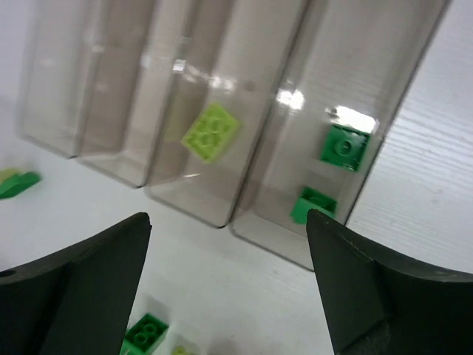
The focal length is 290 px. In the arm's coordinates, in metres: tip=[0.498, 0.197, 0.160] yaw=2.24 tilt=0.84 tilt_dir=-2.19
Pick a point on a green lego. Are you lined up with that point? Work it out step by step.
Green lego: pixel (211, 133)
Going straight down, the gripper lands at: (274, 189)
Offset right in the picture ≈ -0.052 m
Offset up in the picture ≈ 0.052 m
Picture right, in the arm's axes = (cos(yaw), sin(yaw)) = (cos(2.24), sin(2.24)) = (-0.620, 0.784)
Picture up, in the arm's axes = (-sin(yaw), cos(yaw)) = (-0.784, -0.620)
Move = offset right × picture right + offset up × picture up = -0.052 × (-0.620, 0.784) + 0.052 × (-0.784, -0.620) = (-0.009, -0.073) m
Target = tip + move = (0.498, 0.197) + (-0.009, -0.073) = (0.489, 0.124) m
Length of the move = √((-0.009)² + (-0.073)²) = 0.074 m
Lined up (within 0.02 m)? 0.074 ≥ 0.02, so no
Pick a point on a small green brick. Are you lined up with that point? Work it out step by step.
Small green brick: pixel (345, 143)
Going straight down, the gripper lands at: (274, 189)
Offset right in the picture ≈ 0.061 m
Offset up in the picture ≈ 0.041 m
Picture right, in the arm's axes = (cos(yaw), sin(yaw)) = (cos(2.24), sin(2.24)) = (-0.620, 0.784)
Picture up, in the arm's axes = (-sin(yaw), cos(yaw)) = (-0.784, -0.620)
Move = offset right × picture right + offset up × picture up = 0.061 × (-0.620, 0.784) + 0.041 × (-0.784, -0.620) = (-0.070, 0.022) m
Target = tip + move = (0.498, 0.197) + (-0.070, 0.022) = (0.428, 0.219) m
Length of the move = √((-0.070)² + 0.022²) = 0.073 m
Lined up (within 0.02 m)? 0.073 ≥ 0.02, so no
